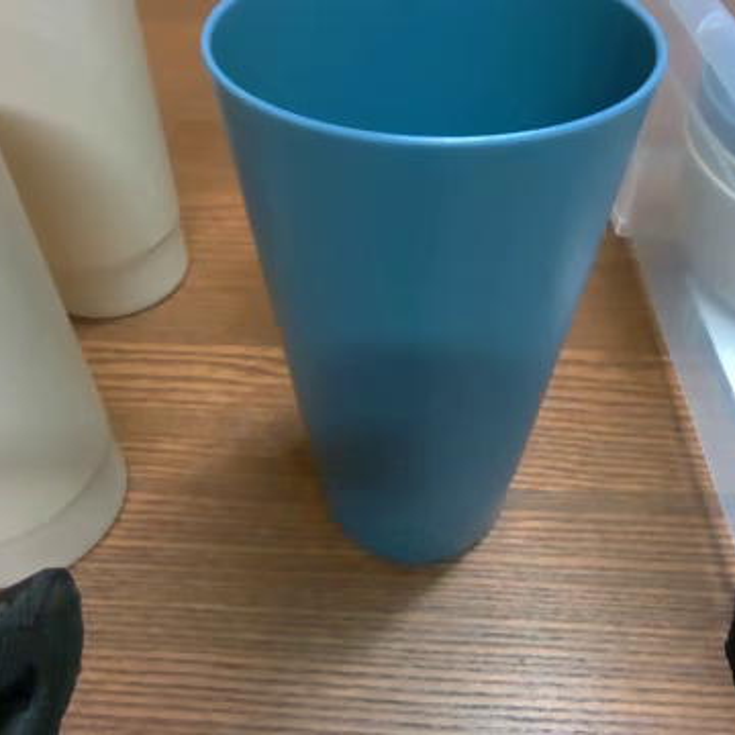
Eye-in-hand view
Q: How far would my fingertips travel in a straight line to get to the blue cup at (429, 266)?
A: 6.0 centimetres
